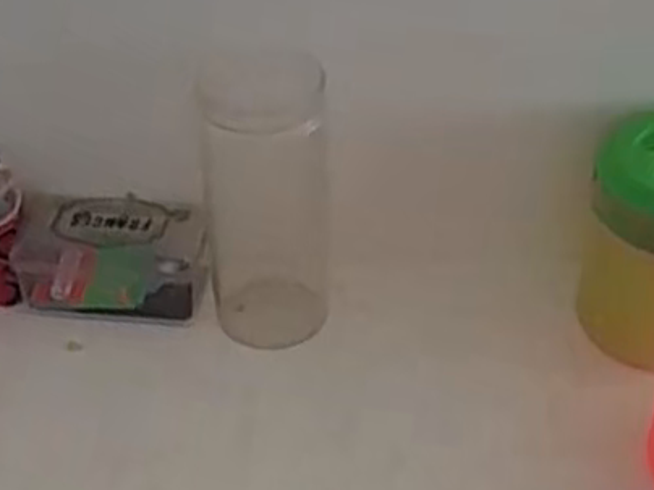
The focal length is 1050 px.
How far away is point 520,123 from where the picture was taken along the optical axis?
2.795ft

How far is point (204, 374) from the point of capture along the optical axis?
2.608 feet

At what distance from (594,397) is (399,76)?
0.30 meters

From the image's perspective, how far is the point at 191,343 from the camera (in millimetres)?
821

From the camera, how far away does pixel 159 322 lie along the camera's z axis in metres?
0.83

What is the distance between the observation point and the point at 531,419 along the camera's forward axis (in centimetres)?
74.6

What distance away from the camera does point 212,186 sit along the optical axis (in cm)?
79.4

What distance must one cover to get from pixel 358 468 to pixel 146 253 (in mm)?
249

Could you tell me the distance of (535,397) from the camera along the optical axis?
2.524ft

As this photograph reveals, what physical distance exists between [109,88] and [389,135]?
0.24 meters

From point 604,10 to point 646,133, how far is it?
0.16 metres

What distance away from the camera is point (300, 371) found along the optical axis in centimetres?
80.1

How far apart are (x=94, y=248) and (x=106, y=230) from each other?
0.02 meters

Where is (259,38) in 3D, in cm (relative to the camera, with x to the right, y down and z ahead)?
(-4.8, -14.5, 75.4)

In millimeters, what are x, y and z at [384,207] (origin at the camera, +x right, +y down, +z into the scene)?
(48, -31, 900)

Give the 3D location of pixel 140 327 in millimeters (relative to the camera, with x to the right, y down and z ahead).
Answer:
(-151, 67, 832)

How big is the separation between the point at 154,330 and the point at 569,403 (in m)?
0.32

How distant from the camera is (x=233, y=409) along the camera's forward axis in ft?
2.52
